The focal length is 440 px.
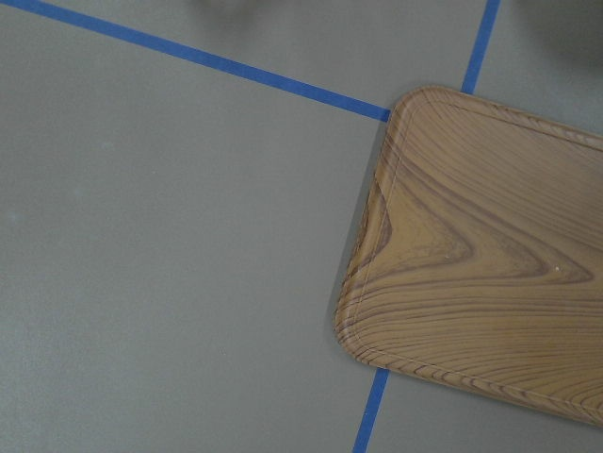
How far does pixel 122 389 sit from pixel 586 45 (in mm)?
439

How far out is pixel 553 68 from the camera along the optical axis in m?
0.337

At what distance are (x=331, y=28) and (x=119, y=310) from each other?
26.1 cm

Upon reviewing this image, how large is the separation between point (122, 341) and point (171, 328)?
0.120 ft

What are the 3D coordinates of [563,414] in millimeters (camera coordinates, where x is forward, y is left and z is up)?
(327, -197, -139)

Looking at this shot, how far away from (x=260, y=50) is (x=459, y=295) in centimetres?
23.4

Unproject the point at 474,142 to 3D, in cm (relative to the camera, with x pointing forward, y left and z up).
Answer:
(32.2, -12.7, 6.3)

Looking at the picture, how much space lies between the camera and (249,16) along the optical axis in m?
0.326

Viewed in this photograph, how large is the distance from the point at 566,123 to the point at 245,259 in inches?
10.55

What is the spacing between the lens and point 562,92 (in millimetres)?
337

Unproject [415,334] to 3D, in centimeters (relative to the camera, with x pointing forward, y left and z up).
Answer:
(32.1, -8.4, -7.7)

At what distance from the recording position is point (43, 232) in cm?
31.9

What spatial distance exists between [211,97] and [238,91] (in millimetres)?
21

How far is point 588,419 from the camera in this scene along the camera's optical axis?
327mm

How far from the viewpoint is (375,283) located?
320 millimetres

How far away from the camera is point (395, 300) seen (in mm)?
321

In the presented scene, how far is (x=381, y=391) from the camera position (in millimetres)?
333

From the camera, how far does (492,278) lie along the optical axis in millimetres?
323
